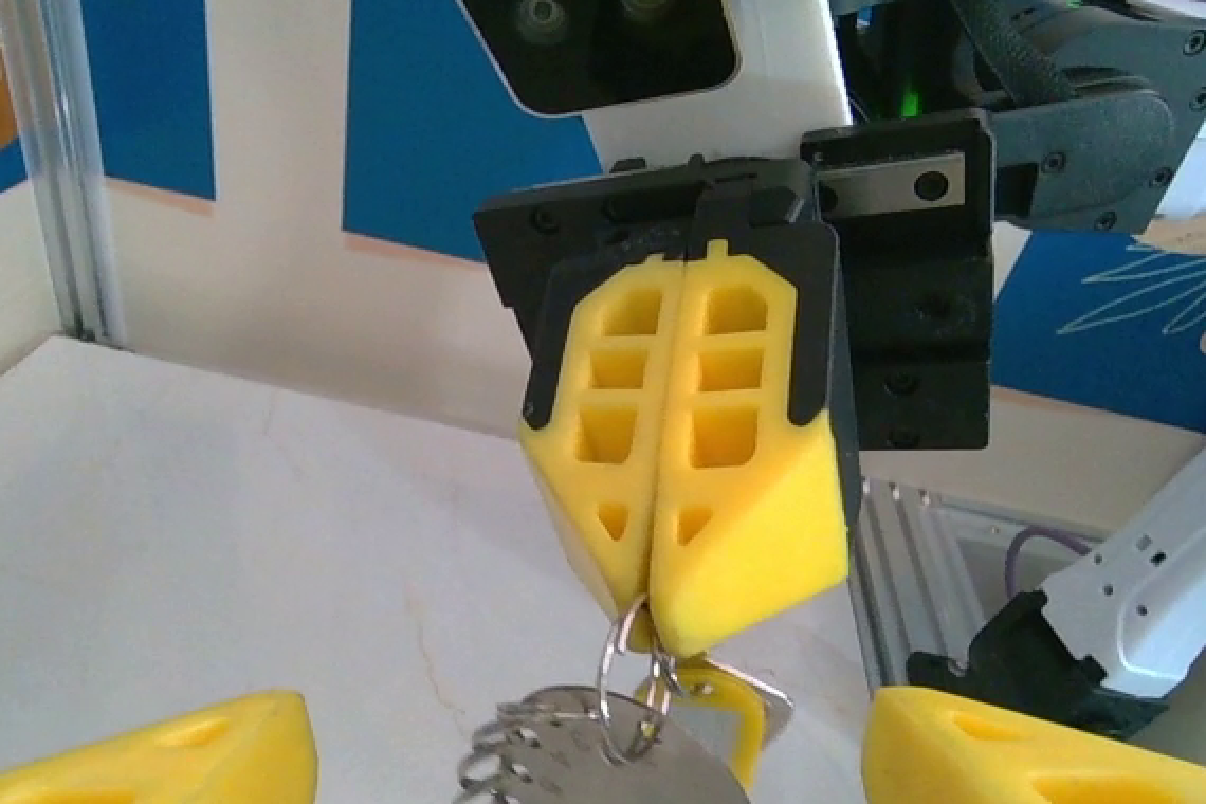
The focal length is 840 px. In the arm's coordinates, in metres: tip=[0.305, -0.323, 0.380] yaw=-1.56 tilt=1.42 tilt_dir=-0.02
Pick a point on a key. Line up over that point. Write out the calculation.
Key: pixel (745, 705)
Where the gripper would land: below the image
Offset right in the image ≈ 0.030 m
Offset up in the image ≈ 0.026 m
Image right, in the arm's axes = (cos(yaw), sin(yaw)) = (cos(-1.56), sin(-1.56)) = (0.011, -1.000)
Image up, in the arm's axes = (-sin(yaw), cos(yaw)) = (1.000, 0.011)
Move = offset right * image right + offset up * image up = 0.030 * (0.011, -1.000) + 0.026 * (1.000, 0.011) = (0.026, -0.030) m
Goal = tip + move = (0.305, -0.323) + (0.026, -0.030) = (0.331, -0.353) m
Length of the move = sqrt(0.026^2 + (-0.030)^2) = 0.040 m
Lined up to begin with (within 0.02 m)? 0.040 >= 0.02, so no
